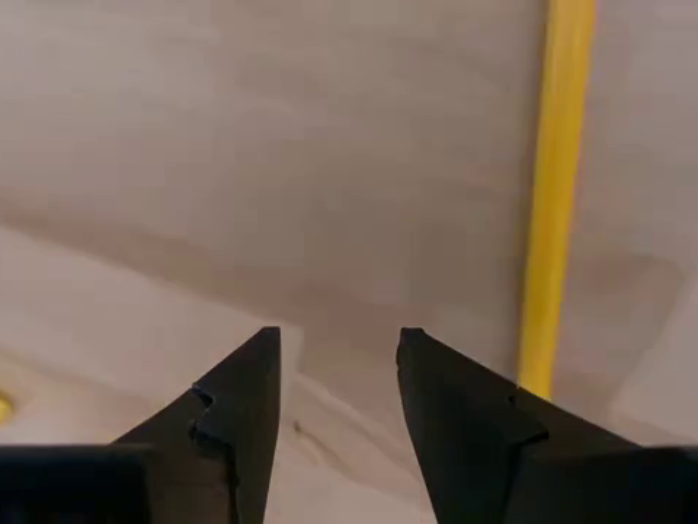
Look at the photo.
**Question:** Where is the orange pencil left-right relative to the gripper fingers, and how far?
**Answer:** right 4.4 cm

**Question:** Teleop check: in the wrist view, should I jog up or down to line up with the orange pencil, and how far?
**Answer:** up 3.6 cm

